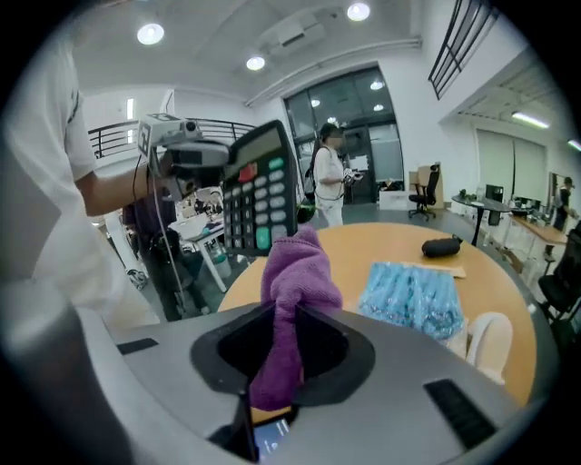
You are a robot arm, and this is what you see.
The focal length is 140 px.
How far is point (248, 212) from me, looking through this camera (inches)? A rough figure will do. 5in
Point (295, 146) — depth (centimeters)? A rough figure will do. 415cm
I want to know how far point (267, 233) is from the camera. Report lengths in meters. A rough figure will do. 0.12m
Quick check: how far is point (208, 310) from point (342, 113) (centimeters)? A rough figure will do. 528cm
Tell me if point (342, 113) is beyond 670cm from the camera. no
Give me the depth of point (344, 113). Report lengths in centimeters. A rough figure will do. 305cm
